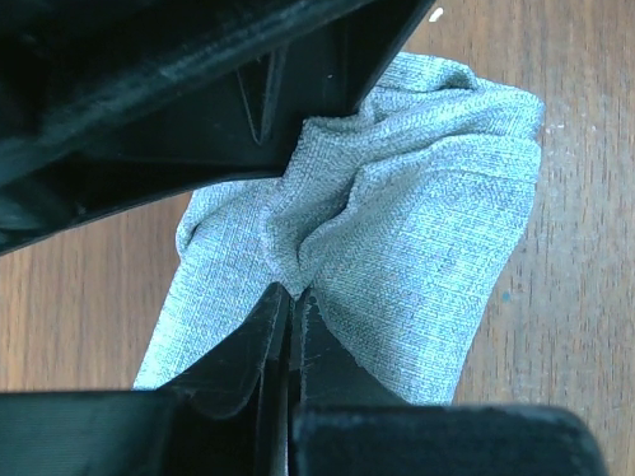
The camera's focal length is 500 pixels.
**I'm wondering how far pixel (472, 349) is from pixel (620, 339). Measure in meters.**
about 0.042 m

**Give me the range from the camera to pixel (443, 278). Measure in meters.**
about 0.139 m

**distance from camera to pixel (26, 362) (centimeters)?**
about 18.3 cm

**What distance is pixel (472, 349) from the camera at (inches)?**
about 6.0 in

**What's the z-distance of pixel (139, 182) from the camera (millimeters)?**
about 89 mm

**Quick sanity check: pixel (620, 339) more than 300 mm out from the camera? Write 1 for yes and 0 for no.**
0

